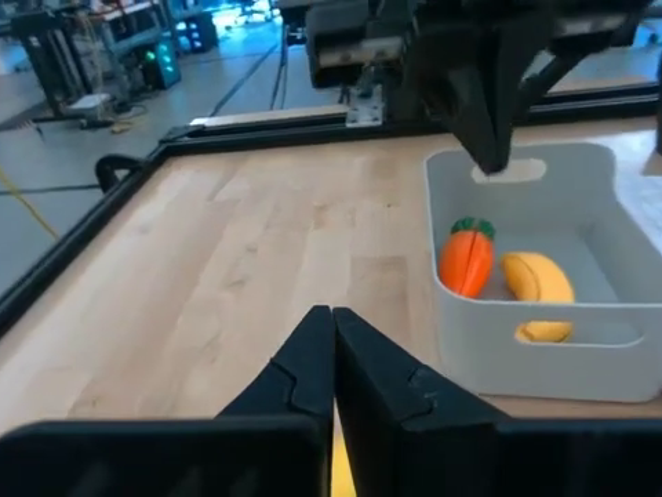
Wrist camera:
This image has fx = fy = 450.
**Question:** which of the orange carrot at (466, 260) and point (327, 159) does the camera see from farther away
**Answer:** point (327, 159)

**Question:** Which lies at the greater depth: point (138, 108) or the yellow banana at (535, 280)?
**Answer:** point (138, 108)

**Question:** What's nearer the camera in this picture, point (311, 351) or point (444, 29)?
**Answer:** point (311, 351)

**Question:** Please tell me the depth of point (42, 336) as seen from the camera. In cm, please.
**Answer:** 36.3 cm

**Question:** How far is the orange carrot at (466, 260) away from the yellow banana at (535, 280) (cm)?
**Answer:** 4.6 cm

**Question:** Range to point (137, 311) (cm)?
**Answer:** 37.6 cm

